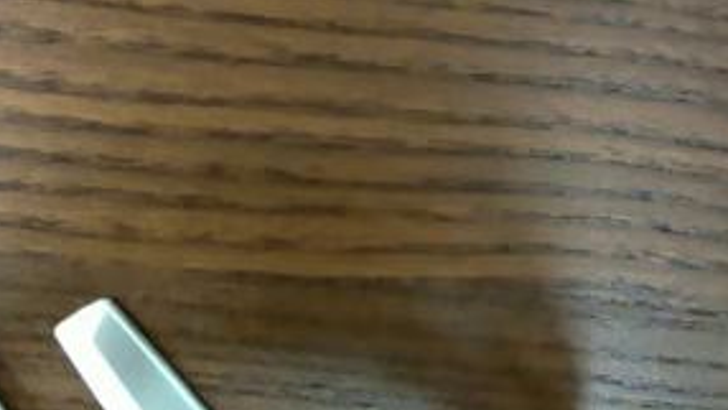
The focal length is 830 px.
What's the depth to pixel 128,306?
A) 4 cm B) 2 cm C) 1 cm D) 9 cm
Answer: D) 9 cm
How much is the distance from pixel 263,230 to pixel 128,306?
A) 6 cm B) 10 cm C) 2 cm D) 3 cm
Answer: C) 2 cm
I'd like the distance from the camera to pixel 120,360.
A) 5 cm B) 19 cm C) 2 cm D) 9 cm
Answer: D) 9 cm
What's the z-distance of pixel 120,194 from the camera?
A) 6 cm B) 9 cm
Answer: B) 9 cm
